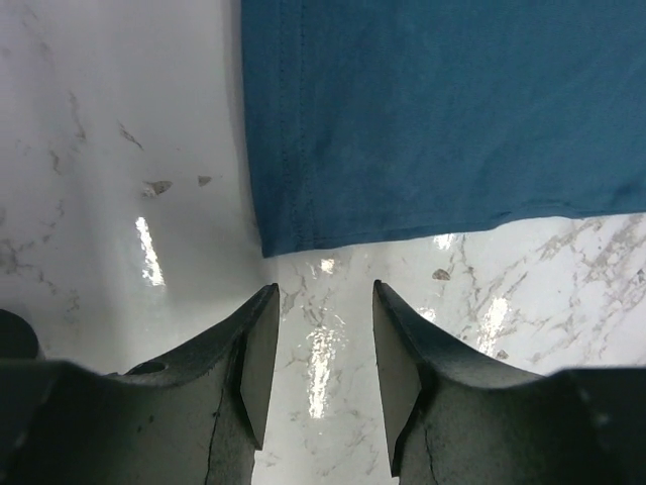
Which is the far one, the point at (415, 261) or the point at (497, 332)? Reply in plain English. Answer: Between the point at (415, 261) and the point at (497, 332), the object deeper in the scene is the point at (497, 332).
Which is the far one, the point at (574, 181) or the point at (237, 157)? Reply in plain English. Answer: Between the point at (574, 181) and the point at (237, 157), the object deeper in the scene is the point at (574, 181).
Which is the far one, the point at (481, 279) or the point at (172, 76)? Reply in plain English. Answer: Between the point at (481, 279) and the point at (172, 76), the object deeper in the scene is the point at (481, 279).
